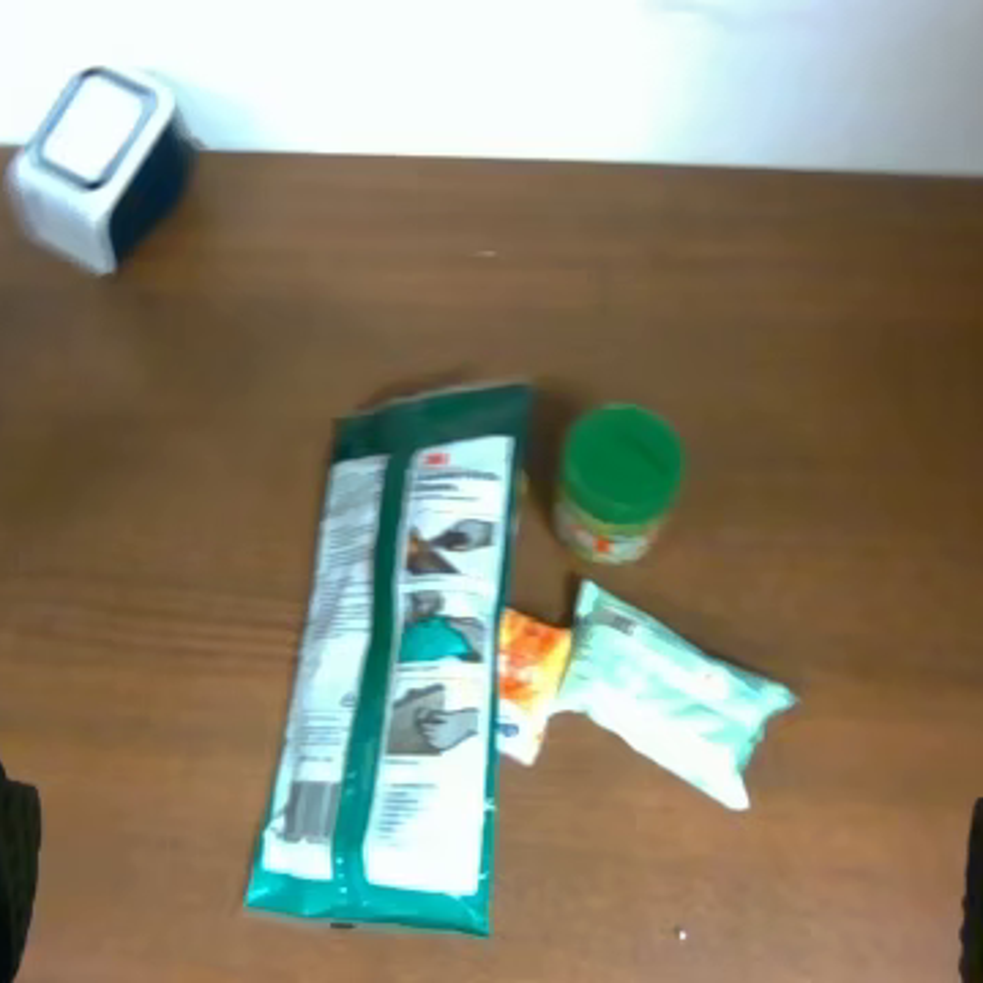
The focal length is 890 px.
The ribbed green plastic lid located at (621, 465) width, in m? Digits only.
0.067

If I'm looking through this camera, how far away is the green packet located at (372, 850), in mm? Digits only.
429

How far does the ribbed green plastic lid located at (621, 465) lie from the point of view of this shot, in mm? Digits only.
485

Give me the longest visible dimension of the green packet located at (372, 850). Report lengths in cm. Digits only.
29.7

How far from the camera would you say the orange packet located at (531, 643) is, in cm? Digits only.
49.6

